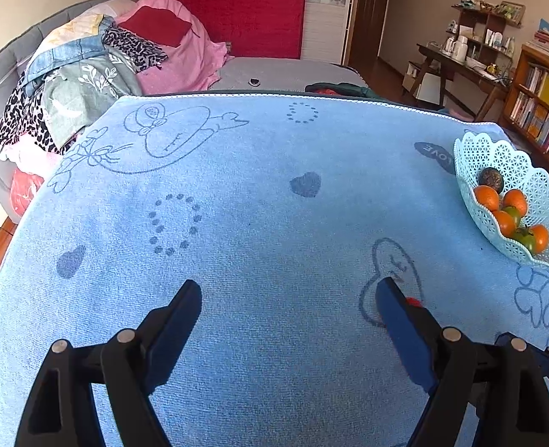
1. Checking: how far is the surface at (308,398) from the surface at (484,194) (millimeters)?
264 millimeters
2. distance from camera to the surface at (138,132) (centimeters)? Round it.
30 centimeters
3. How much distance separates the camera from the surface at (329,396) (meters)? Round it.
0.14 meters
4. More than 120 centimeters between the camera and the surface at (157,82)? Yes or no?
No
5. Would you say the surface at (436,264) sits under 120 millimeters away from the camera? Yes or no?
No
